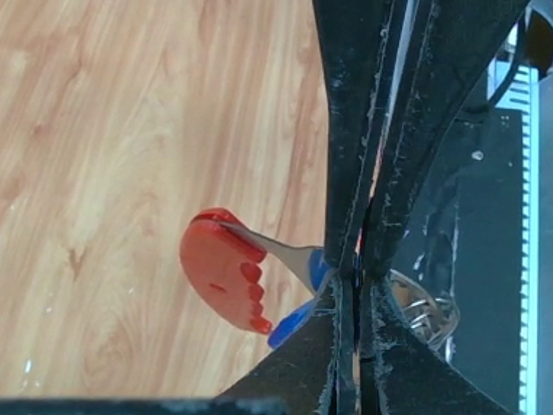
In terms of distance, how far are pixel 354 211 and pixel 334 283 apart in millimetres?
19

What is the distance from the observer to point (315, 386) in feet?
0.27

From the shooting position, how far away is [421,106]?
0.10m

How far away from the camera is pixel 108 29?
538 mm

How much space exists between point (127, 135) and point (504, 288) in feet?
1.01

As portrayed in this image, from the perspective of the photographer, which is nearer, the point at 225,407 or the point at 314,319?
the point at 225,407

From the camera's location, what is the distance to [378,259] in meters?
0.13

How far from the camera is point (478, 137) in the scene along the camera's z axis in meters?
0.50

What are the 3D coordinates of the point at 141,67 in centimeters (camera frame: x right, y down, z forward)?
(-10.7, -11.3, 52.5)

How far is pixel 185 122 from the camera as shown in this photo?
0.51 metres

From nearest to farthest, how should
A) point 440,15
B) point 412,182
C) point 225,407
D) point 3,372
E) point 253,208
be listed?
point 225,407 → point 440,15 → point 412,182 → point 3,372 → point 253,208

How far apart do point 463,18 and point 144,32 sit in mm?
482

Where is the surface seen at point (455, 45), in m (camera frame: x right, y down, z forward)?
(0.028, -0.025, 0.094)

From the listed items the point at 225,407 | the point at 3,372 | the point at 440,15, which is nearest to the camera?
the point at 225,407

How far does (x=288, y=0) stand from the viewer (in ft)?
1.83

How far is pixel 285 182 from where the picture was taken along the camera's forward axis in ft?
1.60

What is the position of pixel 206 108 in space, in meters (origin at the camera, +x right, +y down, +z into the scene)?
(-0.054, -0.079, 0.512)

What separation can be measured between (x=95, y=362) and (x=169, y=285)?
2.70 inches

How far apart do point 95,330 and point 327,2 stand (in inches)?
15.17

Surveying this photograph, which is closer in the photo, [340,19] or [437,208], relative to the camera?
[340,19]

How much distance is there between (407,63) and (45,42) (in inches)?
19.29

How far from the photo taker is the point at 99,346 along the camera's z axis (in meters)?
0.44

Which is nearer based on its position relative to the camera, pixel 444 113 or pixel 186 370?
pixel 444 113
